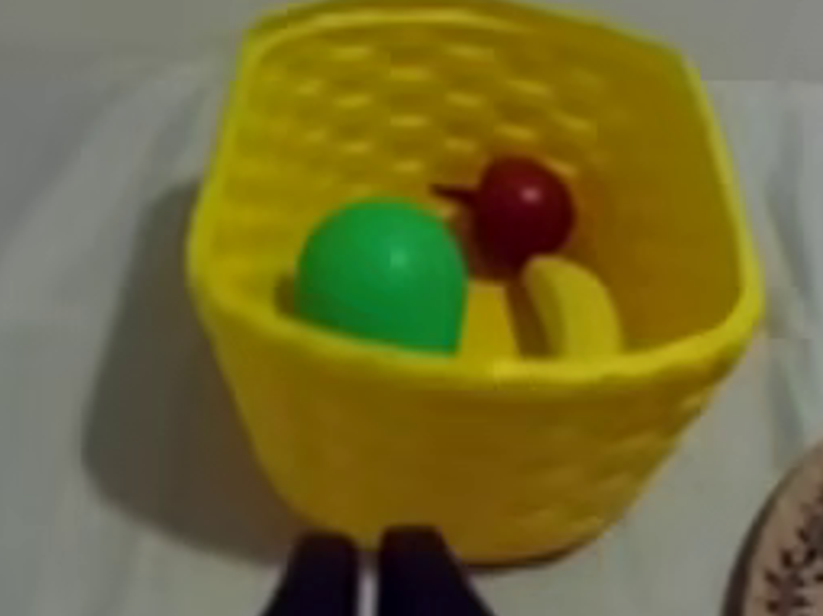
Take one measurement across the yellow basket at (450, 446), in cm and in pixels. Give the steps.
True size ≈ 18.9 cm
Edges: (192, 217), (753, 341)
Apparent size = sqrt((753 - 192)^2 + (341 - 217)^2) = 575 px
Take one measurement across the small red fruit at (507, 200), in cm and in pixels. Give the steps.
True size ≈ 4.5 cm
Edges: (488, 167), (537, 254)
Apparent size = sqrt((537 - 488)^2 + (254 - 167)^2) = 100 px
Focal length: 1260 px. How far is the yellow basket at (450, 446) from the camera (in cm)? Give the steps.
Distance from the camera = focal length * true size / apparent size = 1260 * 18.9 / 575 = 41.4 cm
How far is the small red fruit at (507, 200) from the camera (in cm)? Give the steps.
Distance from the camera = focal length * true size / apparent size = 1260 * 4.5 / 100 = 56.7 cm
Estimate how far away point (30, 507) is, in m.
0.468
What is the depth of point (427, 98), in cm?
56.8
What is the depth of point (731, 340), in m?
0.382
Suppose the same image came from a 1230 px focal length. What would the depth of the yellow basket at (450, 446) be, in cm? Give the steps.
Distance from the camera = focal length * true size / apparent size = 1230 * 18.9 / 575 = 40.4 cm
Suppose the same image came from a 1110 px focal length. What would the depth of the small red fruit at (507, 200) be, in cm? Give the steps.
Distance from the camera = focal length * true size / apparent size = 1110 * 4.5 / 100 = 50.0 cm
